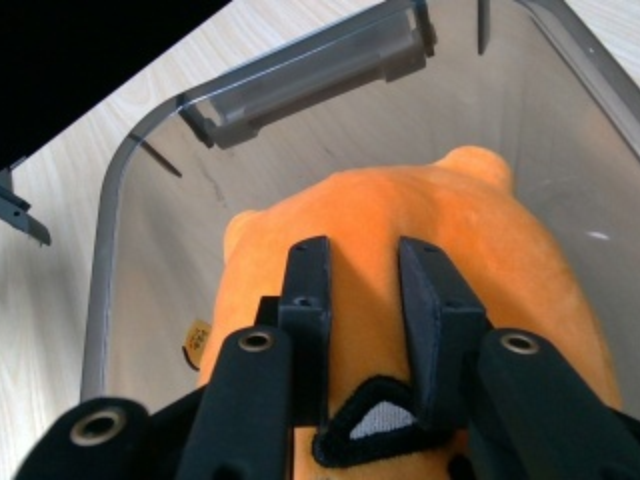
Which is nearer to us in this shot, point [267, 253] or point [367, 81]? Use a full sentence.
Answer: In this photo, of point [267, 253] and point [367, 81], the one closer to the camera is point [267, 253].
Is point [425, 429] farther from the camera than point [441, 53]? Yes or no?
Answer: No.
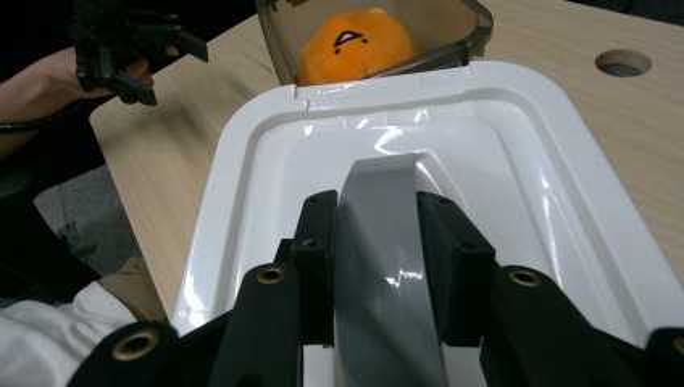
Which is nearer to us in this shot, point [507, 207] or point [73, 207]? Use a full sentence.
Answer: In this photo, of point [507, 207] and point [73, 207], the one closer to the camera is point [507, 207].
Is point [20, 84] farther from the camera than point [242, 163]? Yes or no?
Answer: Yes.
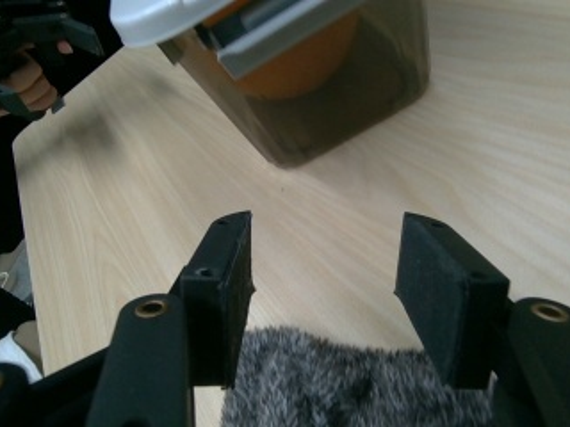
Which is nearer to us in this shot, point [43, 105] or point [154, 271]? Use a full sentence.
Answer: In this photo, of point [43, 105] and point [154, 271], the one closer to the camera is point [154, 271].
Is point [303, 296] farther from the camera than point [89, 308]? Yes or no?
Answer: No.
